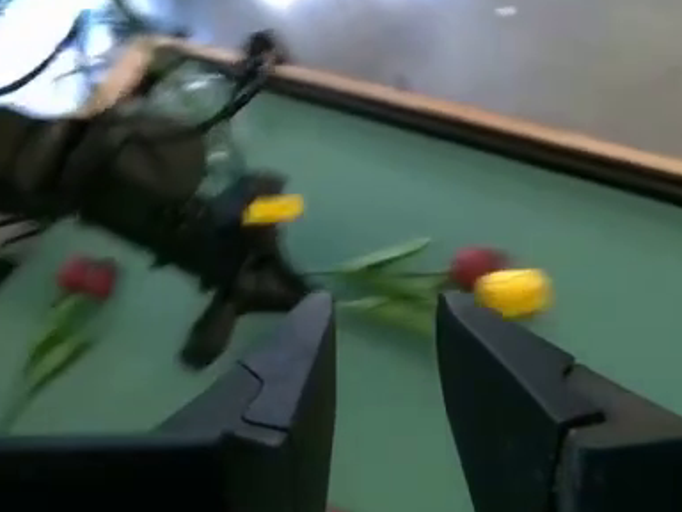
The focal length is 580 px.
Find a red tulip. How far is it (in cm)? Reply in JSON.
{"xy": [480, 260], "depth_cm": 45.5}
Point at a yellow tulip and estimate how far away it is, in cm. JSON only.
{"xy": [274, 208], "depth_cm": 42.1}
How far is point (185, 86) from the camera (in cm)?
62.2
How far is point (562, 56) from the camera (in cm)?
169.3
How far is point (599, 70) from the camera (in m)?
1.615
